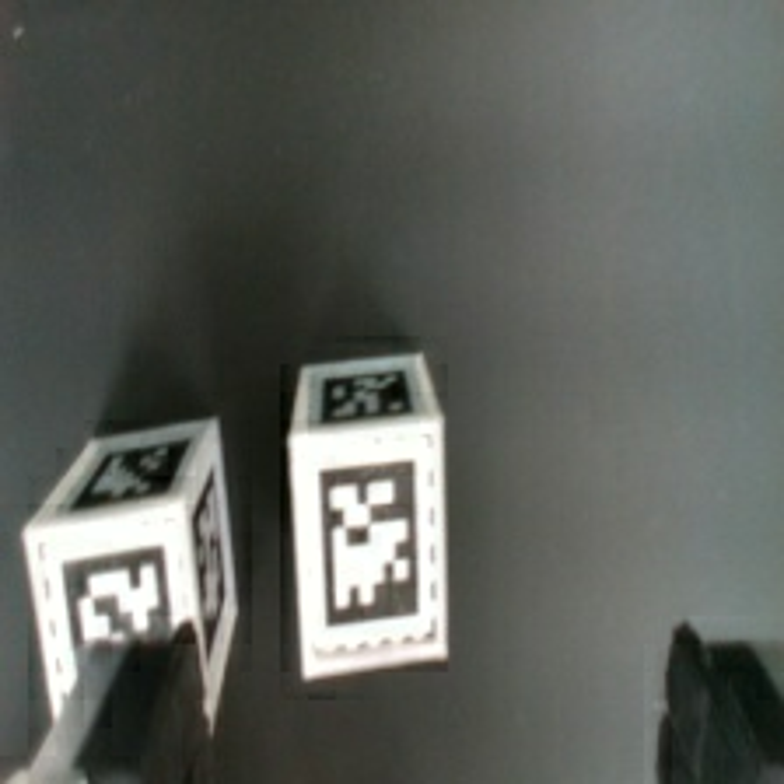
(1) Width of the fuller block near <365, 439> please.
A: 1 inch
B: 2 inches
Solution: A
